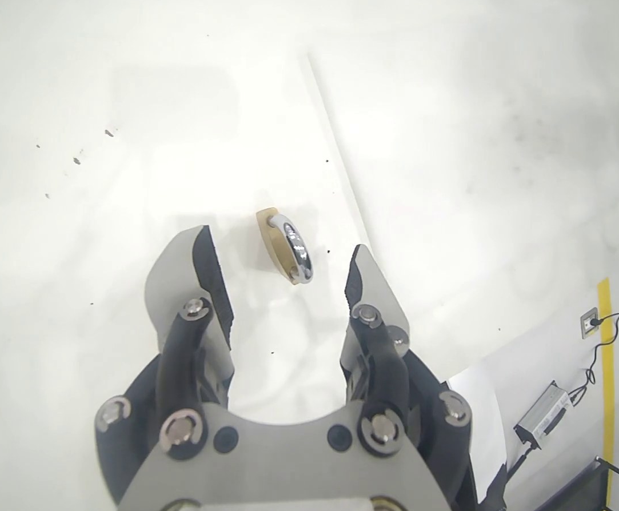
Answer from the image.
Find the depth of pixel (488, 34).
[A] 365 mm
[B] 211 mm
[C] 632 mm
[B] 211 mm
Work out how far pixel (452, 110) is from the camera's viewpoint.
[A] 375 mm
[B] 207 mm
[B] 207 mm
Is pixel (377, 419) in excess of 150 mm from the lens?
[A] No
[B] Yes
[A] No
